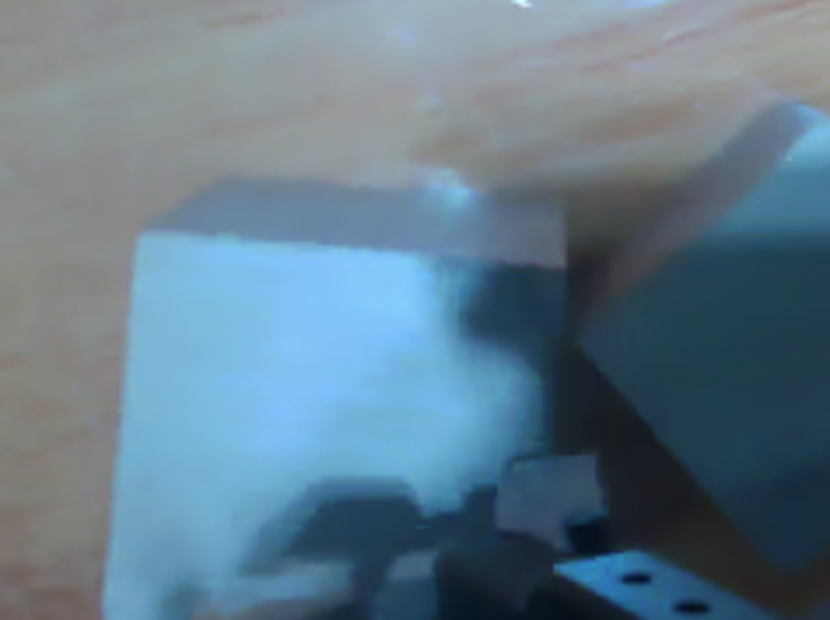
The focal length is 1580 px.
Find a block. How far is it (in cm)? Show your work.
Position in the image: (344, 331)
Endpoints: (125, 396), (543, 434)
Span in pixels = √((543 - 125)² + (434 - 396)²) = 420 px
True span ≈ 6.4 cm
Distance from the camera = focal length × true span / span in pixels = 1580 × 6.4 / 420 = 24.1 cm
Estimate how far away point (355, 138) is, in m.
0.301
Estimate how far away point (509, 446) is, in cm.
24.1
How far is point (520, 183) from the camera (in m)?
0.301
